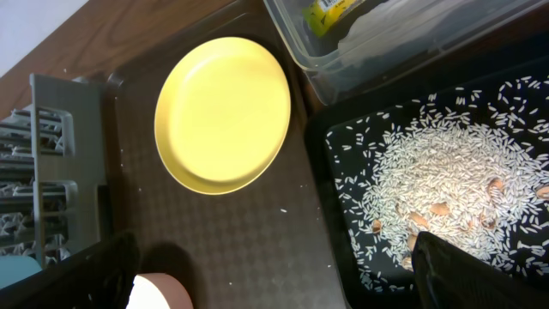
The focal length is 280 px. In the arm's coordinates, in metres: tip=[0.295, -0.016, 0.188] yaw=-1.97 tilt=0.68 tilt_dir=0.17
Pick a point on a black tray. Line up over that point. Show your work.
Black tray: pixel (414, 87)
Going straight down, the gripper lands at: (351, 213)
Gap right in the image ≈ 0.061 m
Gap up in the image ≈ 0.117 m
Image right, in the arm's axes = (cos(yaw), sin(yaw)) = (cos(-1.97), sin(-1.97)) = (-0.389, -0.921)
Image up, in the arm's axes = (-sin(yaw), cos(yaw)) = (0.921, -0.389)
Move = gap right · image right + gap up · image up = 0.061 · (-0.389, -0.921) + 0.117 · (0.921, -0.389) = (0.084, -0.102) m
New position = tip + move = (0.295, -0.016) + (0.084, -0.102) = (0.379, -0.118) m
Distance to move = √(0.084² + (-0.102)²) = 0.132 m
Lined up before the move (within 0.02 m)? 0.132 ≥ 0.02, so no
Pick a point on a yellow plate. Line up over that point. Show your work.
Yellow plate: pixel (221, 117)
Going straight down, the gripper lands at: (351, 213)
Gap right in the image ≈ -0.148 m
Gap up in the image ≈ 0.108 m
Image right, in the arm's axes = (cos(yaw), sin(yaw)) = (cos(-1.97), sin(-1.97)) = (-0.389, -0.921)
Image up, in the arm's axes = (-sin(yaw), cos(yaw)) = (0.921, -0.389)
Move = gap right · image right + gap up · image up = -0.148 · (-0.389, -0.921) + 0.108 · (0.921, -0.389) = (0.157, 0.094) m
New position = tip + move = (0.295, -0.016) + (0.157, 0.094) = (0.452, 0.078) m
Distance to move = √(0.157² + 0.094²) = 0.183 m
Lined up before the move (within 0.02 m)? 0.183 ≥ 0.02, so no
